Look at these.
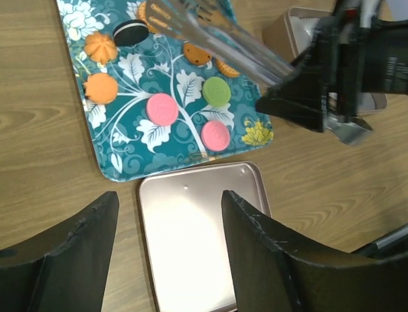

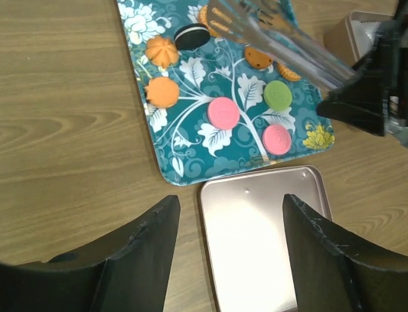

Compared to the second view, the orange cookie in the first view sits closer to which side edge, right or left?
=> left
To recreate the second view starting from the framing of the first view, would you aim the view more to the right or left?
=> left
